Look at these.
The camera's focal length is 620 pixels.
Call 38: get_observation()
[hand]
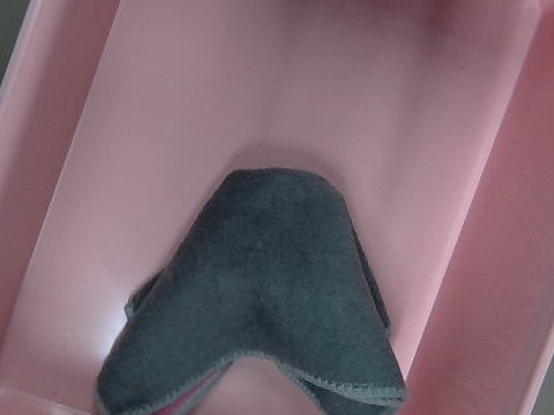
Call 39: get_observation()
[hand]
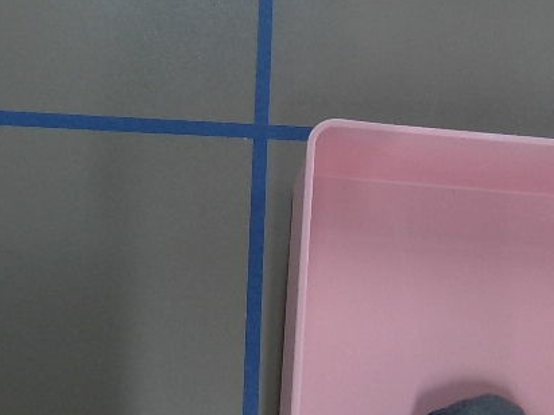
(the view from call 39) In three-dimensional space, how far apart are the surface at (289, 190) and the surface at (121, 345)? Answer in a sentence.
The direct distance between the surface at (289, 190) and the surface at (121, 345) works out to 15.1 cm.
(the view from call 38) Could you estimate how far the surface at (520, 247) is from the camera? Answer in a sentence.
As far as I can tell, the surface at (520, 247) is 30.6 cm from the camera.
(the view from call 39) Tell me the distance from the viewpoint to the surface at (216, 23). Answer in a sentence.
The depth of the surface at (216, 23) is 43.6 cm.
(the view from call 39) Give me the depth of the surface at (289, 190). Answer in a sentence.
The estimated depth of the surface at (289, 190) from the camera is 42.7 cm.
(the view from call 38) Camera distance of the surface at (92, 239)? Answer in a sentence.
The surface at (92, 239) appears at a camera distance of 33.7 cm.
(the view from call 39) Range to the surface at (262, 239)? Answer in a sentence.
The surface at (262, 239) sits 42.0 cm from the camera.
